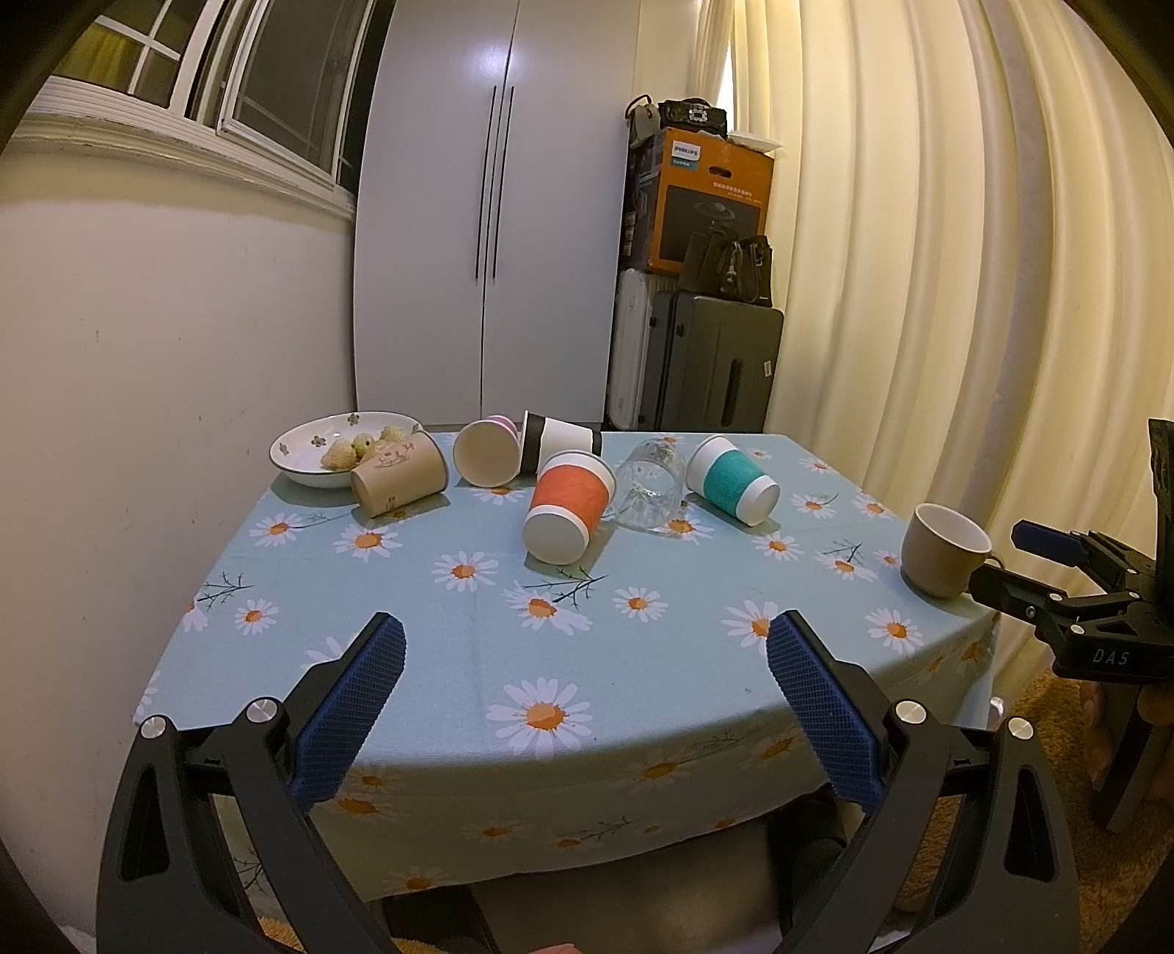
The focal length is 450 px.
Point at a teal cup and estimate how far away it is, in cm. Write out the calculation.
Pixel: (732, 479)
Endpoints: (693, 453), (772, 509)
Size in pixels = √((772 - 693)² + (509 - 453)²) = 97 px
Real size ≈ 10.7 cm
Depth = focal length × real size / size in pixels = 450 × 10.7 / 97 = 49.6 cm
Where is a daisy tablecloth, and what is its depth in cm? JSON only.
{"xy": [470, 632], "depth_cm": 30.2}
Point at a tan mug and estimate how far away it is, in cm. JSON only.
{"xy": [943, 549], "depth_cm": 33.2}
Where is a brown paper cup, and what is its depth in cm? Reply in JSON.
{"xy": [400, 474], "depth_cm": 41.4}
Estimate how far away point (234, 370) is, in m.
0.699
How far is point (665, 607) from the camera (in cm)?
34.5
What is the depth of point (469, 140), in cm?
125.0
